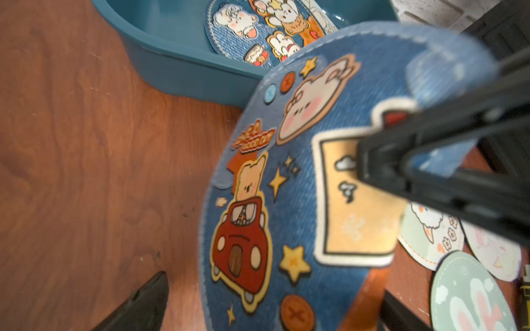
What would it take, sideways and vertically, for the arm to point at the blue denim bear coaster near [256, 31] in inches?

The move is 0.2 in left and 5.1 in up.

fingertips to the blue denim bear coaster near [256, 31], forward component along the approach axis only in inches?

The blue denim bear coaster near [256, 31]: 9.3 in.

